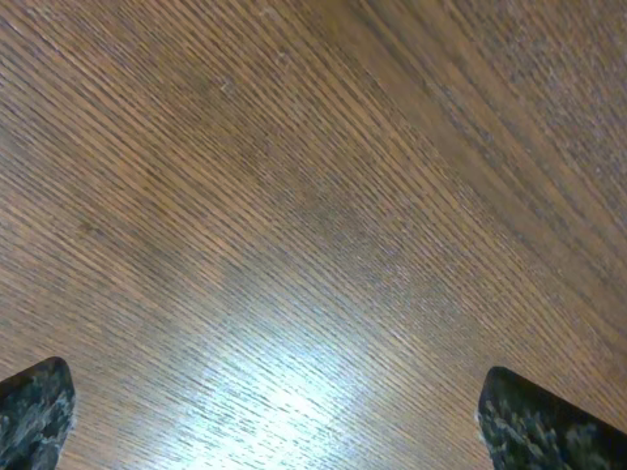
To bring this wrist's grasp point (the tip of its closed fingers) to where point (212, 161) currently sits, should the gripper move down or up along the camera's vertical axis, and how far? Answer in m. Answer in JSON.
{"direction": "up", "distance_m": 0.056}

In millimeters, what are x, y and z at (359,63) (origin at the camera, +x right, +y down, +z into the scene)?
(13, -50, 126)

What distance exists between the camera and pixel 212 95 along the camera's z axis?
0.119m

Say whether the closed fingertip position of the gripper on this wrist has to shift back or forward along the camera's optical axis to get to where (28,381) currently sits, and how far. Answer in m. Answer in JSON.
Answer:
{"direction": "back", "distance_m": 0.021}

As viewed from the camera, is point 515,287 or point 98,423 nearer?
point 98,423

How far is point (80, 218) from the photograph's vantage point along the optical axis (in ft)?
0.397

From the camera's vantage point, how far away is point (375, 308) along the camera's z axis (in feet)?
0.513

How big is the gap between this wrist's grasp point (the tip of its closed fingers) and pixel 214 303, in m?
0.054

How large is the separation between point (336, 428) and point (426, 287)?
69 millimetres

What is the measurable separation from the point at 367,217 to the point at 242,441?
0.100m

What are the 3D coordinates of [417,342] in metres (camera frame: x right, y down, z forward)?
(0.040, 0.042, 0.166)

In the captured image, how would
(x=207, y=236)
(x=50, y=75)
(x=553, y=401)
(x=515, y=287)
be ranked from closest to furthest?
(x=553, y=401) → (x=50, y=75) → (x=207, y=236) → (x=515, y=287)

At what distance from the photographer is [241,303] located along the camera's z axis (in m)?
0.143

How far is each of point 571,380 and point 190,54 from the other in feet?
0.668

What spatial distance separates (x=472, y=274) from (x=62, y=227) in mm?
140

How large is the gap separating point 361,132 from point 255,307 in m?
0.067

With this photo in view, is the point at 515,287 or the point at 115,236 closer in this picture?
the point at 115,236

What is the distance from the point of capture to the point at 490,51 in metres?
0.134

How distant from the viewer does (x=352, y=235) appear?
0.144 metres

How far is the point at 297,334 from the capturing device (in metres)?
0.152

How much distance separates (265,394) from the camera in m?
0.158

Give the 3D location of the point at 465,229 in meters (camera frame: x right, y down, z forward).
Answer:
(0.054, -0.002, 0.154)

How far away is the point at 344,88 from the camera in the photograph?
0.127 meters

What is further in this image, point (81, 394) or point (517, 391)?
point (81, 394)

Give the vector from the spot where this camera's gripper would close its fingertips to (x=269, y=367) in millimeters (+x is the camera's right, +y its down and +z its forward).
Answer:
(-9, 15, 60)

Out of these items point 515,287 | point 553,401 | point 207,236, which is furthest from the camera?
point 515,287

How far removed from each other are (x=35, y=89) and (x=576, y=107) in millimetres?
168
